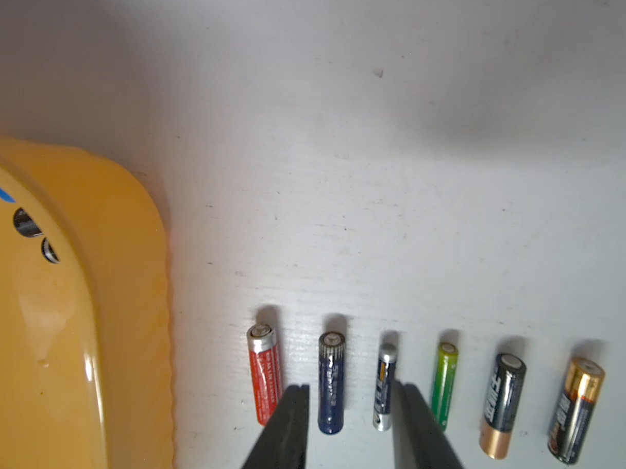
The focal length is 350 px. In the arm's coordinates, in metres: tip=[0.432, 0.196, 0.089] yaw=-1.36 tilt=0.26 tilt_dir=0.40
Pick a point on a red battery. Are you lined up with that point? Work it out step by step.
Red battery: pixel (261, 337)
Spot straight below the gripper: (354, 282)
Gap right in the image: about -0.044 m
Gap up in the image: about -0.023 m
Image right, in the arm's axes = (cos(yaw), sin(yaw)) = (cos(-1.36), sin(-1.36)) = (0.209, -0.978)
Image up, in the arm's axes = (-sin(yaw), cos(yaw)) = (0.978, 0.209)
Move = gap right * image right + gap up * image up = -0.044 * (0.209, -0.978) + (-0.023) * (0.978, 0.209) = (-0.032, 0.038) m
New position = tip + move = (0.432, 0.196) + (-0.032, 0.038) = (0.400, 0.234) m
Length of the move = sqrt((-0.032)^2 + 0.038^2) = 0.050 m
Lined up (within 0.02 m)? 0.050 >= 0.02, so no
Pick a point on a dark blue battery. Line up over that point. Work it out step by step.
Dark blue battery: pixel (333, 341)
Spot straight below the gripper: (354, 282)
Gap right in the image: about -0.010 m
Gap up in the image: about -0.026 m
Image right, in the arm's axes = (cos(yaw), sin(yaw)) = (cos(-1.36), sin(-1.36)) = (0.209, -0.978)
Image up, in the arm's axes = (-sin(yaw), cos(yaw)) = (0.978, 0.209)
Move = gap right * image right + gap up * image up = -0.010 * (0.209, -0.978) + (-0.026) * (0.978, 0.209) = (-0.028, 0.004) m
New position = tip + move = (0.432, 0.196) + (-0.028, 0.004) = (0.404, 0.200) m
Length of the move = sqrt((-0.028)^2 + 0.004^2) = 0.028 m
Already lined up (within 0.02 m)? 0.028 >= 0.02, so no
